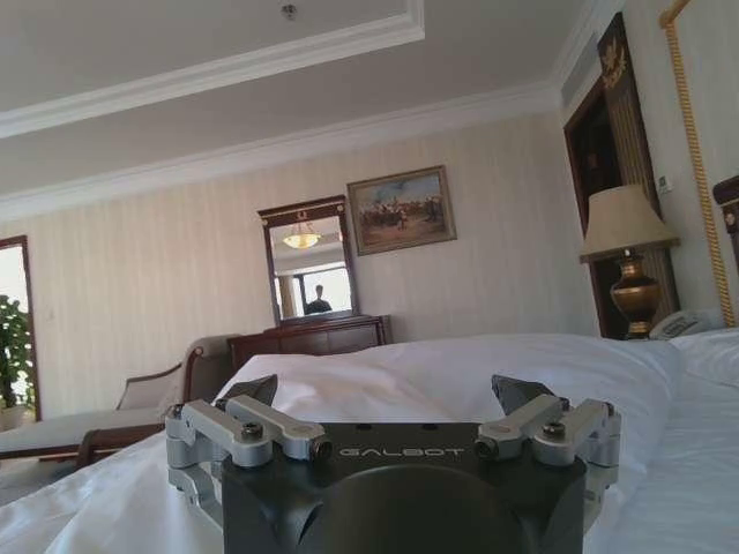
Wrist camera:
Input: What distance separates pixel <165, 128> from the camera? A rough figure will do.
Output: 3.4m.
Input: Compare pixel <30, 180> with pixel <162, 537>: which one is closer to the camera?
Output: Pixel <162, 537>.
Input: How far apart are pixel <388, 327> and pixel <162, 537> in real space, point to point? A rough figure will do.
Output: 3.4m.
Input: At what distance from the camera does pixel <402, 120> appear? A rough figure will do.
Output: 3.7m.
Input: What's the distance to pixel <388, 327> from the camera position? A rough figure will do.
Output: 3.6m.
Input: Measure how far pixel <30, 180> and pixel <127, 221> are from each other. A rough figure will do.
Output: 0.9m.
